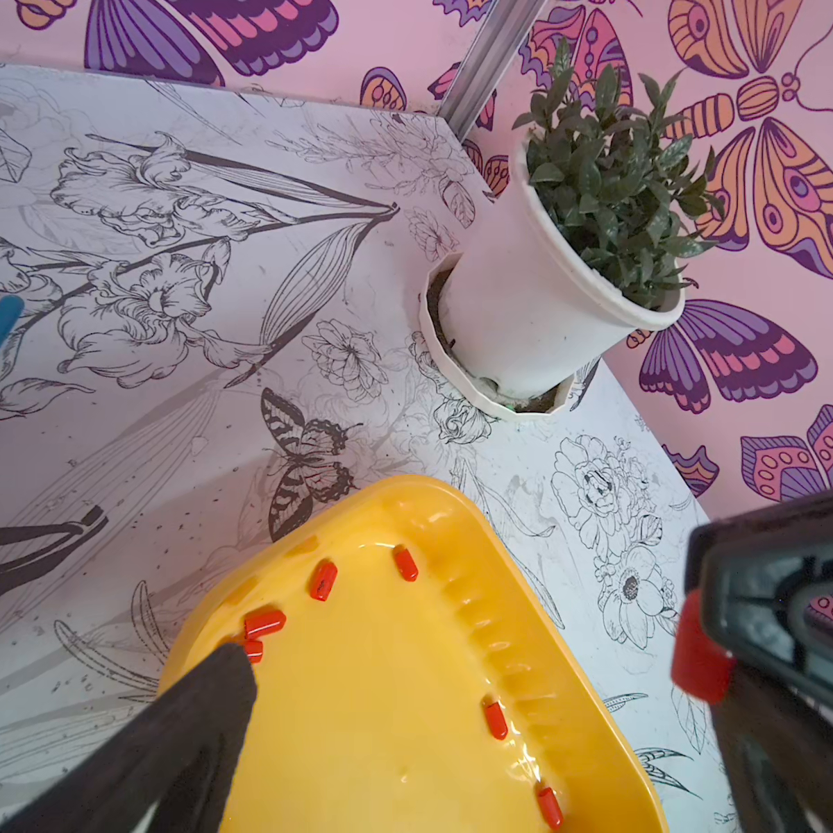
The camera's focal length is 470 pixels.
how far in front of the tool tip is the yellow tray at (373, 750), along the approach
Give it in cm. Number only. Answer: 7.7
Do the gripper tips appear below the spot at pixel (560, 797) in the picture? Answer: no
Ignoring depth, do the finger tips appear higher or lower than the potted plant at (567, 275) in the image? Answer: lower
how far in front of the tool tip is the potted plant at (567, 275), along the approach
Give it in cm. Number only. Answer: 23.9
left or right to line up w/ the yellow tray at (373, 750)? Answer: left
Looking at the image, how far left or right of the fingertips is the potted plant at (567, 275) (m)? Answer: 0.055 to the right
